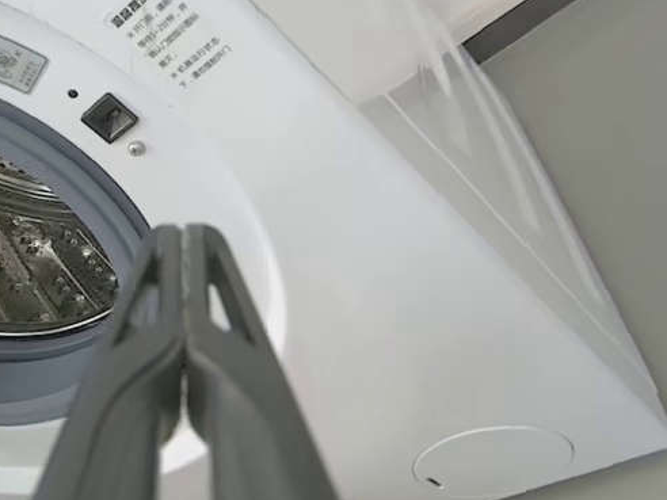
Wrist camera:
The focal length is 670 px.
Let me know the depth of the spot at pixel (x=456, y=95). Approximately 23.5 inches
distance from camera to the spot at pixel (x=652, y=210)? Approximately 27.6 inches
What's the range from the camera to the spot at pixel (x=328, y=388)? Approximately 18.5 inches
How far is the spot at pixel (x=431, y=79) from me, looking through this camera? Approximately 20.8 inches
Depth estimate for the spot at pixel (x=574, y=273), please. Approximately 22.5 inches
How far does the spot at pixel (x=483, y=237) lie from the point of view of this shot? Approximately 15.1 inches
